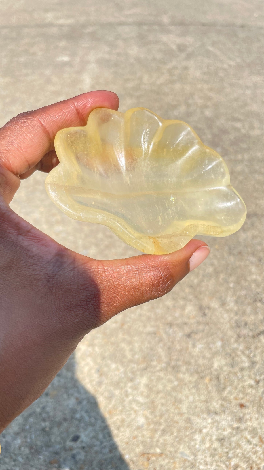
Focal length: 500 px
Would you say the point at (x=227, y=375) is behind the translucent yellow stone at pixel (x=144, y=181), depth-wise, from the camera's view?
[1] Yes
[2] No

1

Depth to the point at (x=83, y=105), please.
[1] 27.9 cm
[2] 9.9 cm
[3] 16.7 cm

1

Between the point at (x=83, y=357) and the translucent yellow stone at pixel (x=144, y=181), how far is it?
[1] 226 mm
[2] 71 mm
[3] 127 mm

3

